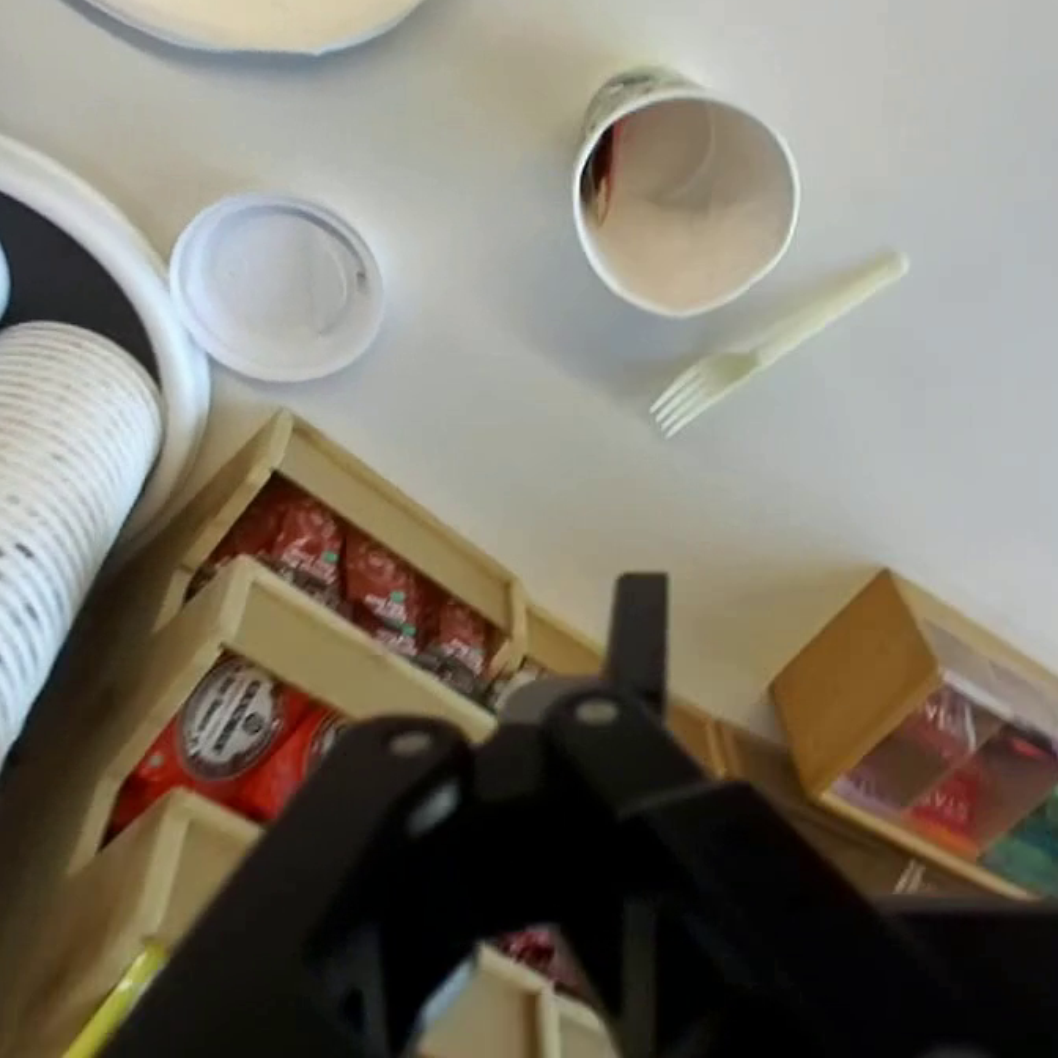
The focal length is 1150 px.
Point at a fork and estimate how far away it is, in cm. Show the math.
Position in the image: (778, 344)
Edges: (656, 419), (898, 251)
Apparent size = √((898 - 656)² + (419 - 251)²) = 295 px
Physical size ≈ 14.8 cm
Depth = focal length × physical size / apparent size = 1150 × 14.8 / 295 = 57.7 cm
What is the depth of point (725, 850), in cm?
9.1
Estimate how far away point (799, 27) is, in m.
0.515
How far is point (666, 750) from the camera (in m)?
0.113
